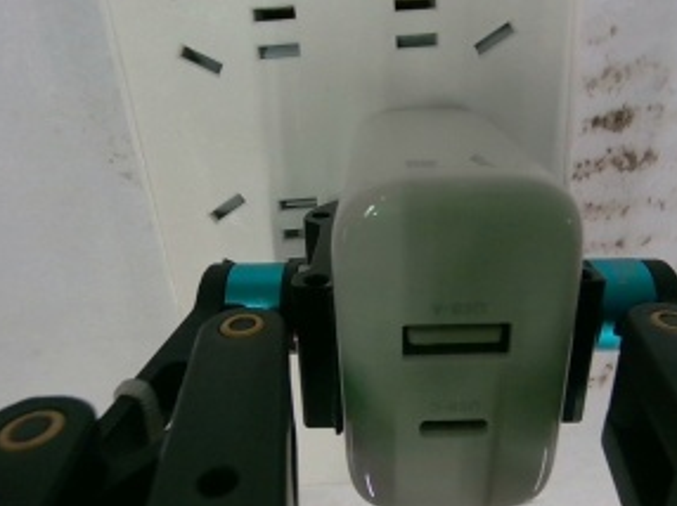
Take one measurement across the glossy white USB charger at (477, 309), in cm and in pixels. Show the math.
Real size ≈ 2.9 cm
Opposite edges: (337, 309), (574, 309)
Size in the image = 574 - 337 = 237 px
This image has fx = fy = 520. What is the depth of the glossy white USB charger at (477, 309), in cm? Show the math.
Distance = focal length · real size / size in the image = 520 · 2.9 / 237 = 6.4 cm
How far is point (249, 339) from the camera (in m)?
0.071
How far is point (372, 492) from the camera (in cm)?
7.5
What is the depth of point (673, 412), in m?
0.060
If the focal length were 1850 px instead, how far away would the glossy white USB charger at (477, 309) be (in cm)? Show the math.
Distance = focal length · real size / size in the image = 1850 · 2.9 / 237 = 22.6 cm
